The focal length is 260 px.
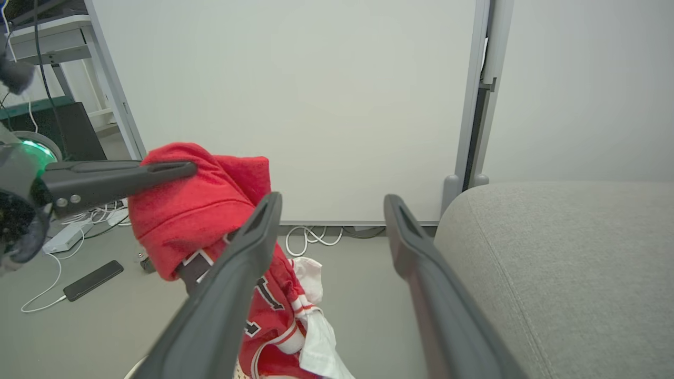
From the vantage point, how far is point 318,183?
800 mm

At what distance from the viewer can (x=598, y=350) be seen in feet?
0.63

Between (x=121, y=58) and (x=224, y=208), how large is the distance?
82.0cm

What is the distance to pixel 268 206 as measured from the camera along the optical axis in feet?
0.31

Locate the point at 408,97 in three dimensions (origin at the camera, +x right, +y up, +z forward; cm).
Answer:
(18.9, 22.7, 65.0)

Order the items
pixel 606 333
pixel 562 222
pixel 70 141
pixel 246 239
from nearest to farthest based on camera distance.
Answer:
pixel 246 239 → pixel 606 333 → pixel 562 222 → pixel 70 141

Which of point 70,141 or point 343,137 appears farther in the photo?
point 70,141

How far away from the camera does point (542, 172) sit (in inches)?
27.41

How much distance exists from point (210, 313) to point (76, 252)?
4.305 ft

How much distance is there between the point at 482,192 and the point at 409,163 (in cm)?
29.7

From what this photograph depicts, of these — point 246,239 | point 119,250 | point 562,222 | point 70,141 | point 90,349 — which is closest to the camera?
point 246,239

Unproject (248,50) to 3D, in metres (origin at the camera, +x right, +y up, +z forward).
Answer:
(-0.216, 0.343, 0.642)

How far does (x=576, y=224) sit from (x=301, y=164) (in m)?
0.62

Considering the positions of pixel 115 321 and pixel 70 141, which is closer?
pixel 115 321

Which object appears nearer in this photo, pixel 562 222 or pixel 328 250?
pixel 562 222

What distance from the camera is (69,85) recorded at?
160.9 centimetres

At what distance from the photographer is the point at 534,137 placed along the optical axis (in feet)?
2.15

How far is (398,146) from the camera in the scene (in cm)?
71.2

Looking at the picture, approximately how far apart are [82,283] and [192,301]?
1.08 metres

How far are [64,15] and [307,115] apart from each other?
2.605 ft

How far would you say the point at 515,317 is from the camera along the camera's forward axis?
0.25 meters

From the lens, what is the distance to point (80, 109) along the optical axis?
1.59 m

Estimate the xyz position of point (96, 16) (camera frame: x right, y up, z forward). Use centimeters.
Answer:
(-63.0, 45.2, 64.2)
